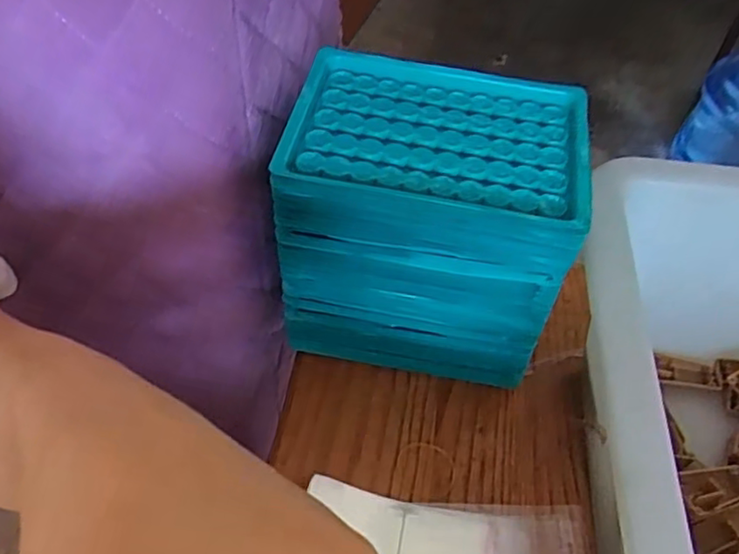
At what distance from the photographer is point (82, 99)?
0.261 metres

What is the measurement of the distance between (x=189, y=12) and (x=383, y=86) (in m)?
0.100

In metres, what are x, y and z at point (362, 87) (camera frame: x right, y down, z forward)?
(-0.004, -0.090, 0.303)

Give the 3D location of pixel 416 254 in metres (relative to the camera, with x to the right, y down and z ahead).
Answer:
(0.020, -0.010, 0.280)

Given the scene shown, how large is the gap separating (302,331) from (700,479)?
8.12 inches

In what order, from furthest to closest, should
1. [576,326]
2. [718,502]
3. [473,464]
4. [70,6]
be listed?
[576,326] → [473,464] → [718,502] → [70,6]

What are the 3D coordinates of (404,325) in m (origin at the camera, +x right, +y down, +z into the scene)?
(0.018, 0.025, 0.324)

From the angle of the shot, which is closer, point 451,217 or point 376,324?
point 451,217

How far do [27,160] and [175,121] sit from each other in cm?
8.0

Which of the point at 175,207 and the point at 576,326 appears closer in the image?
the point at 175,207

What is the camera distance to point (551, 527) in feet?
0.984

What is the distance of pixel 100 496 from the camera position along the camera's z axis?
0.401 ft

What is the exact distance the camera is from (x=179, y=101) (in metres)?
0.258

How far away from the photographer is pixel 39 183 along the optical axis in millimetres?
298

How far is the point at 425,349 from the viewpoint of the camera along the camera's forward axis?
0.335m

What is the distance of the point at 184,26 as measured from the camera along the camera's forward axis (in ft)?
0.783

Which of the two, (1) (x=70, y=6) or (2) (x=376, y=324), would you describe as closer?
(1) (x=70, y=6)

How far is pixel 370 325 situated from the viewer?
0.330 metres

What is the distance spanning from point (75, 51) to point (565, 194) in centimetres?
20.2

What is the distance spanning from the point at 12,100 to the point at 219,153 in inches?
3.46

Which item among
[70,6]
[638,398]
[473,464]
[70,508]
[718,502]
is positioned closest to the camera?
[70,508]

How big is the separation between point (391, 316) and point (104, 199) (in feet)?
0.486

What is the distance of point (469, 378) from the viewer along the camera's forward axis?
1.143ft
